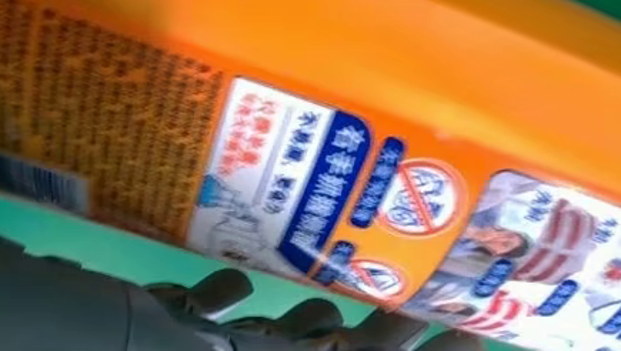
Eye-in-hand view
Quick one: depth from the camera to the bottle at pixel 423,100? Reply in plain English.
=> The distance between the lens and the bottle at pixel 423,100 is 116mm.
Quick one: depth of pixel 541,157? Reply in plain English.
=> The distance between the lens and pixel 541,157 is 120mm.
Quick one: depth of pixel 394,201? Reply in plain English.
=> The distance between the lens and pixel 394,201 is 121mm.
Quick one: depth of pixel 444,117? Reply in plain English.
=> The distance between the lens and pixel 444,117 is 117mm.
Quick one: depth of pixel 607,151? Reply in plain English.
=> The distance between the lens and pixel 607,151 is 121mm.
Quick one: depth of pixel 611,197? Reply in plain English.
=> The distance between the lens and pixel 611,197 is 123mm.
